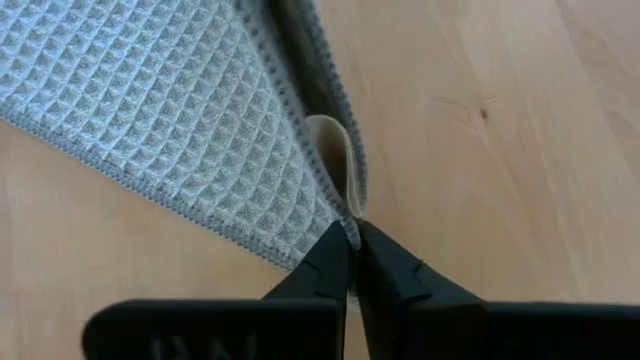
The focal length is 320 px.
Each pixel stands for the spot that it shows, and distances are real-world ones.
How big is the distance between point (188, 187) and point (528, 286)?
0.131 m

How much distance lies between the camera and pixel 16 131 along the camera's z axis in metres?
0.126

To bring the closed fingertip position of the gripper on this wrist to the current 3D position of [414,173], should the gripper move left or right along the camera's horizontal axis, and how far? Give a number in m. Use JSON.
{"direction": "right", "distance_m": 0.026}

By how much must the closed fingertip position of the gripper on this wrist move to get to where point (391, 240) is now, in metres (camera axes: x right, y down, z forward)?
(0.009, -0.003, -0.020)

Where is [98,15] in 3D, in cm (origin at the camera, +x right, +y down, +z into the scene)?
(-9.2, -6.9, 13.1)

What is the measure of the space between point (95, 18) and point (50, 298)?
4.33 inches

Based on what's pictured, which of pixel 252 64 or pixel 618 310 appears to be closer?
pixel 618 310

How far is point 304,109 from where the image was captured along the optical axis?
0.126m

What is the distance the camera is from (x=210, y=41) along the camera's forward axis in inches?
5.18

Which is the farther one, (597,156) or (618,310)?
(597,156)

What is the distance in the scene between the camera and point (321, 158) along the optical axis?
12.3 centimetres

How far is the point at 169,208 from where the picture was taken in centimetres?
12.0

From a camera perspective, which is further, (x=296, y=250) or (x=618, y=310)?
(x=296, y=250)

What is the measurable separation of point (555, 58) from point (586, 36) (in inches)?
0.75

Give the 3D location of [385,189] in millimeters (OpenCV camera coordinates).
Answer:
(24, 2, 125)

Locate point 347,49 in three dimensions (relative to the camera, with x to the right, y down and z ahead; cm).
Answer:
(1.0, -5.6, 13.6)

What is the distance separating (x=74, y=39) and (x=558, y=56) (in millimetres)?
202

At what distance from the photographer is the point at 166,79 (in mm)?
127

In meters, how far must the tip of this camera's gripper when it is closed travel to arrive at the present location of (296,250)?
0.021

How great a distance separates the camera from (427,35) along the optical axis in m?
0.138

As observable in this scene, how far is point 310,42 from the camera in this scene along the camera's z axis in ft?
0.430

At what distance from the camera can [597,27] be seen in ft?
0.465

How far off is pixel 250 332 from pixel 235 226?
8.7cm

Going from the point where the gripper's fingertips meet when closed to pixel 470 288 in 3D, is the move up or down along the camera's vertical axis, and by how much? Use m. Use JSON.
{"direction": "down", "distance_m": 0.020}

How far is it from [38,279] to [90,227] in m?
0.024
